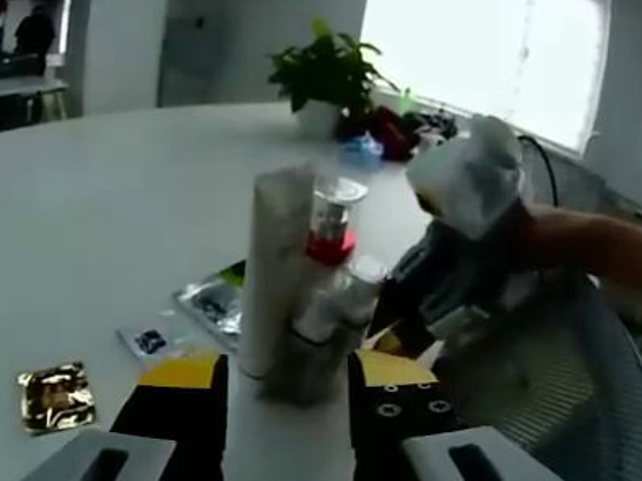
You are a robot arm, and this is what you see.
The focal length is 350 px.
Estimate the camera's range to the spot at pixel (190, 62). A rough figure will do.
287 cm
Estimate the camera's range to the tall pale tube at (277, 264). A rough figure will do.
19 cm
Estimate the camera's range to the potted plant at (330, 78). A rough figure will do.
92 cm
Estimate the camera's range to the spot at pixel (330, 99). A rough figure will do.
94 cm
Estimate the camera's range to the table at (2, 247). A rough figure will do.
30 cm
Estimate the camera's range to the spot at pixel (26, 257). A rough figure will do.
30 cm
